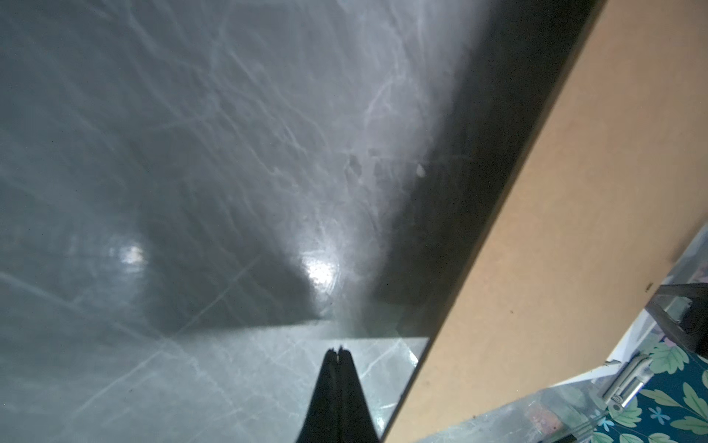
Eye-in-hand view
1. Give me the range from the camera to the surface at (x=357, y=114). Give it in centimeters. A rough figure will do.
8 centimeters.
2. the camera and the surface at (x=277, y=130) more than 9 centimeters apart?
no
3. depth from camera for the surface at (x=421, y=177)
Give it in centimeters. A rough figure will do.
I'd say 10 centimeters.
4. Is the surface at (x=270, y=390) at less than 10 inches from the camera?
yes
